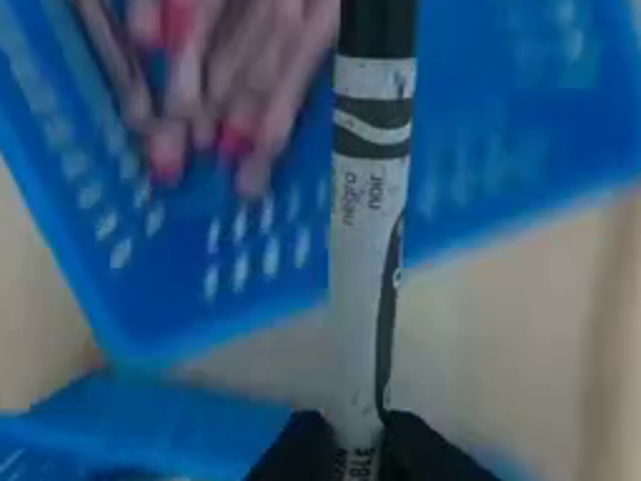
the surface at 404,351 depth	219mm.
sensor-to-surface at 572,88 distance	163mm.
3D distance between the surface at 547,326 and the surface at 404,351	38mm.
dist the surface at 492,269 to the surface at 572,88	62mm.
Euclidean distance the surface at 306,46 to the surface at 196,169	39mm.
